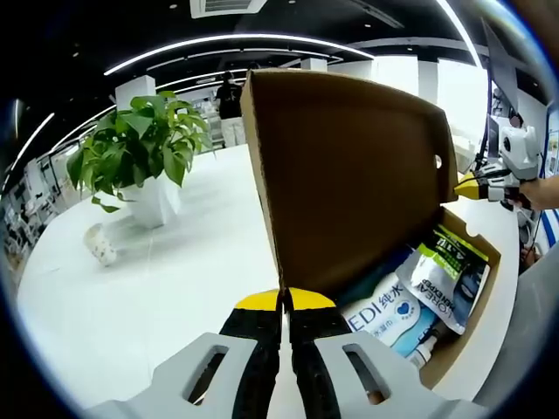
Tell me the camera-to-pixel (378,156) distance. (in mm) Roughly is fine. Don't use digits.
one hundred fifty-seven millimetres

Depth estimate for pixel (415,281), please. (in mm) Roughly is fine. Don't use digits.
one hundred fifty-two millimetres

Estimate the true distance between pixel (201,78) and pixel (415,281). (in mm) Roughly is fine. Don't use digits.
six thousand nine hundred forty-eight millimetres

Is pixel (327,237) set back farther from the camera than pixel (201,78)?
no

